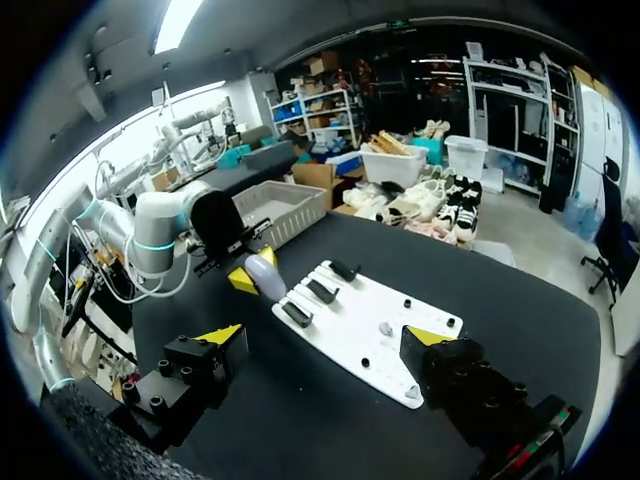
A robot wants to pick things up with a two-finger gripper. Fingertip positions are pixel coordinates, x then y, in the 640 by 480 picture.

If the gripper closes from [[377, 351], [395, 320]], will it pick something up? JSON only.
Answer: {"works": true}

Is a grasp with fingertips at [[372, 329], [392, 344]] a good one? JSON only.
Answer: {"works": true}

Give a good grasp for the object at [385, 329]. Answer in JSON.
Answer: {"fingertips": [[376, 327], [395, 340]]}

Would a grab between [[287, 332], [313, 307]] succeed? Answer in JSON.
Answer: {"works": true}

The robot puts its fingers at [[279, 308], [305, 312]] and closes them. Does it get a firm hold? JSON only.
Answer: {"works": false, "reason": "blocked"}

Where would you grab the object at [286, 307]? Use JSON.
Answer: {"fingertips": [[291, 327], [309, 311]]}

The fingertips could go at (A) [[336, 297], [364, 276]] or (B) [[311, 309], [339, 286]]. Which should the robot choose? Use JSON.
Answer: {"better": "B", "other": "finger_hits_object"}

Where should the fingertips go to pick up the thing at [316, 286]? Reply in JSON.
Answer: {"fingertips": [[316, 304], [331, 288]]}

